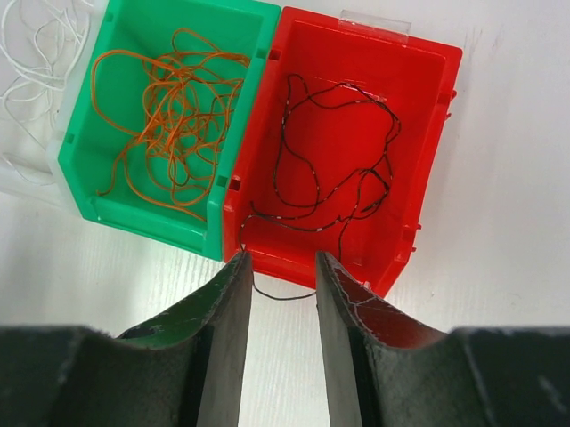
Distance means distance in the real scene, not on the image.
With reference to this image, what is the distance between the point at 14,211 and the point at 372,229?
320 millimetres

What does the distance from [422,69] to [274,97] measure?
0.332ft

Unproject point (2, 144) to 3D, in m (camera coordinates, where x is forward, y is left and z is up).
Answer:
(0.342, 0.253, 0.062)

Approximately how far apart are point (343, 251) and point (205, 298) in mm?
225

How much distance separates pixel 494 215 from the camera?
0.304 metres

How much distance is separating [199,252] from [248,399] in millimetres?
130

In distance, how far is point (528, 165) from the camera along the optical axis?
304mm

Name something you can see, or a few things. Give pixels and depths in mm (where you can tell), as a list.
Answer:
- sorted black cable [317, 185]
- red bin [435, 133]: 240 mm

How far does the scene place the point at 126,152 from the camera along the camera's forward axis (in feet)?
1.038

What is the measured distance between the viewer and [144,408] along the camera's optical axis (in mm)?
47

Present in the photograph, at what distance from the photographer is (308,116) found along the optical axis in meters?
0.322

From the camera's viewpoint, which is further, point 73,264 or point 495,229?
point 73,264

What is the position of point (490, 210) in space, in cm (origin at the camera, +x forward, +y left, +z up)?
(30.5, -16.4, 0.3)

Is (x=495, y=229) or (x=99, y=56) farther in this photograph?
(x=495, y=229)

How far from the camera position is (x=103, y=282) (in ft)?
1.100

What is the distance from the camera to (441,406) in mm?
37

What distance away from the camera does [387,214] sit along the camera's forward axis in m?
0.283

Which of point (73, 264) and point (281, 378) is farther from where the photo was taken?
point (73, 264)
